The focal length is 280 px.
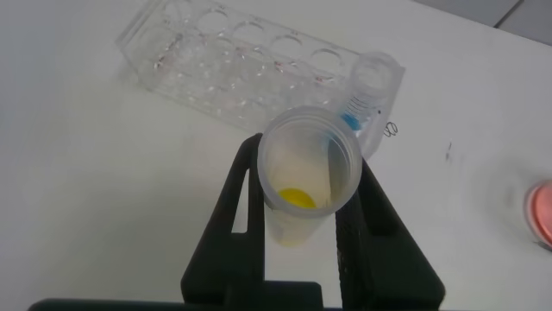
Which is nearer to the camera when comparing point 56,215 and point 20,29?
point 56,215

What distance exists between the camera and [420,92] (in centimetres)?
30.8

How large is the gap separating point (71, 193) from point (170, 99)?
13.3 cm

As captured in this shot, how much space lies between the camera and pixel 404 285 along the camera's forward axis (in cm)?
6.5

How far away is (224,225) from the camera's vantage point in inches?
3.20

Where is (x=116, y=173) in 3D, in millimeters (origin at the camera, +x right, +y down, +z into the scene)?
(-155, 14, 275)

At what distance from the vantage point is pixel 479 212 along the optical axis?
26.3cm

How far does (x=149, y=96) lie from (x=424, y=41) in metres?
0.325

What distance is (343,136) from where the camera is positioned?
0.318 feet

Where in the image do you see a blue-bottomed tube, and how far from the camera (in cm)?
(369, 97), 17.1 cm

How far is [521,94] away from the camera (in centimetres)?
30.9

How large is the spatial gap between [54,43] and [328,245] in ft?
1.263

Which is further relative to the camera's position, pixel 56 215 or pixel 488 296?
pixel 56 215

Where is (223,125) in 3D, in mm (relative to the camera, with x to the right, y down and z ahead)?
(-52, -34, 291)

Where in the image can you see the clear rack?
(226,62)

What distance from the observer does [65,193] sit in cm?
26.8

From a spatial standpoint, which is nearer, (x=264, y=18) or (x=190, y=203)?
(x=190, y=203)

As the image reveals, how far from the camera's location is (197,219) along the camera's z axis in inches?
10.17

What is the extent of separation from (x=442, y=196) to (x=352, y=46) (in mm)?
192
